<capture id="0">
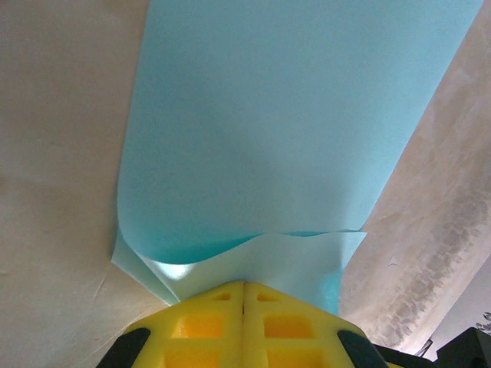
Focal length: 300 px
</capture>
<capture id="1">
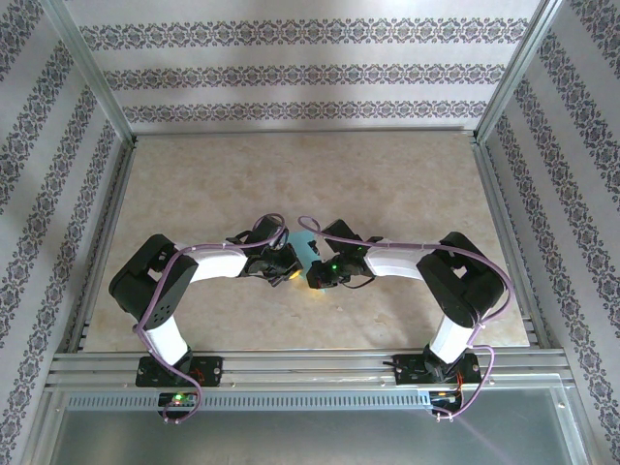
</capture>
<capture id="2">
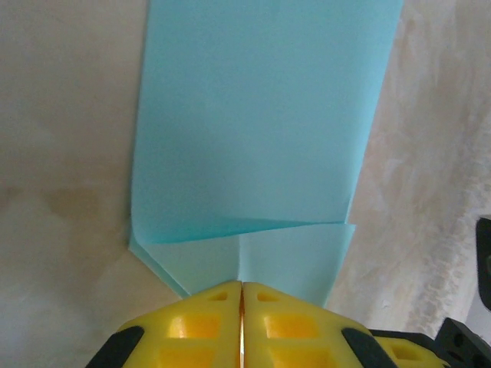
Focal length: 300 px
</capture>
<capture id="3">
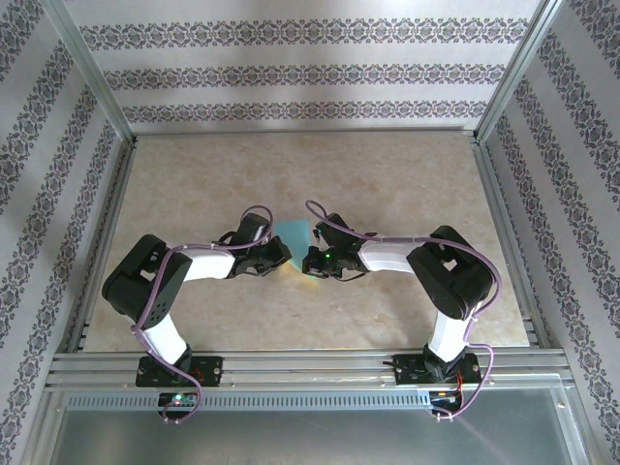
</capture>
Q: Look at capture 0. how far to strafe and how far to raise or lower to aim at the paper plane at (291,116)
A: 11 millimeters to the right, then 55 millimeters up
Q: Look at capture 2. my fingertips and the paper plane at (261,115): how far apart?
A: 56 millimeters
